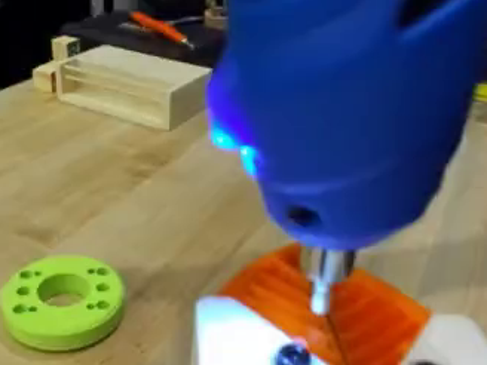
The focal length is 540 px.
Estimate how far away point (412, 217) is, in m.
0.13
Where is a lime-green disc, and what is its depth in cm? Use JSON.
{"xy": [58, 328], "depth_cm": 36.2}
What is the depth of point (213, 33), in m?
0.86
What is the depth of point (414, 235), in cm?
50.8
